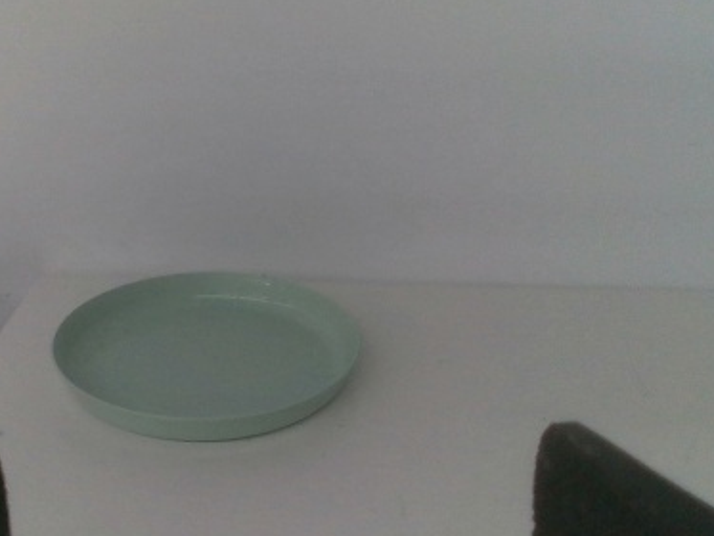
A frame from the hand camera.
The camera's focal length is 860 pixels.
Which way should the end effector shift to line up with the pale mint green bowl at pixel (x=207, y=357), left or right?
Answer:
Left.
